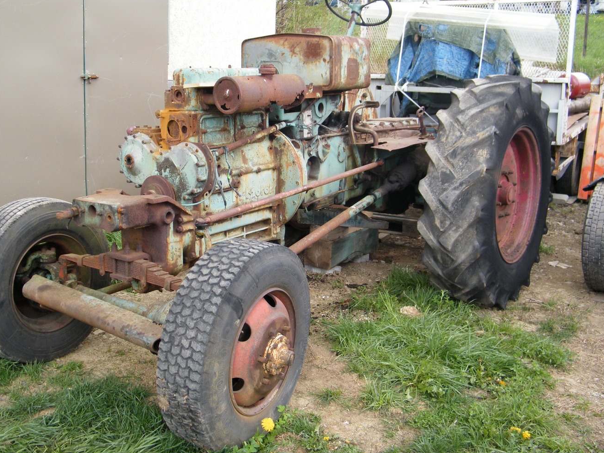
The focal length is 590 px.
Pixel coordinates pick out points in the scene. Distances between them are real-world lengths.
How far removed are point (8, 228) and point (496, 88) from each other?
301 cm

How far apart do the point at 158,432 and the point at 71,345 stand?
101 centimetres

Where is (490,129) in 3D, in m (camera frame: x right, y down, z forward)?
(1.14, -0.59, 3.59)

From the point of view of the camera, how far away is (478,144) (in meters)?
3.58

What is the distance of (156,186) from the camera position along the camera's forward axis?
303 centimetres

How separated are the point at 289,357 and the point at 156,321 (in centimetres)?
60

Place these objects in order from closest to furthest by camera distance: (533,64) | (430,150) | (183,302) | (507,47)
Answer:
(183,302)
(430,150)
(507,47)
(533,64)

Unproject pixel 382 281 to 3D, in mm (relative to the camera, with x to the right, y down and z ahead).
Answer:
(595, 408, 4374)

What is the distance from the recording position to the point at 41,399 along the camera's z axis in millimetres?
2766

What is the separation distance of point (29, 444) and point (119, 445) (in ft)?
1.26

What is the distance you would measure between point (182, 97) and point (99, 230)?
90 centimetres

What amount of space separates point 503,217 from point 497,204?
183 mm

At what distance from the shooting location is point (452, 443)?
256 cm

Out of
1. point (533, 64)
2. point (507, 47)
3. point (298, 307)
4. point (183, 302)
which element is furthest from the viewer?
point (533, 64)

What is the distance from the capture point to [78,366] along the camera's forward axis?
315cm

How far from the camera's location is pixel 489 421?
8.79 ft

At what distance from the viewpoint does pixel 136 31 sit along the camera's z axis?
17.9 ft

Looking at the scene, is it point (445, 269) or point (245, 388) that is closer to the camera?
point (245, 388)

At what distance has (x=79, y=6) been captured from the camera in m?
4.98

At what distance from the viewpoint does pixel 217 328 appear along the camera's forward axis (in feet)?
7.24

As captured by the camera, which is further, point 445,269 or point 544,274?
point 544,274

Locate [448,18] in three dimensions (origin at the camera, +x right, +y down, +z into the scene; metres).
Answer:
(1.38, -1.95, 5.52)

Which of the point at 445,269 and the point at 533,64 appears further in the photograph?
the point at 533,64
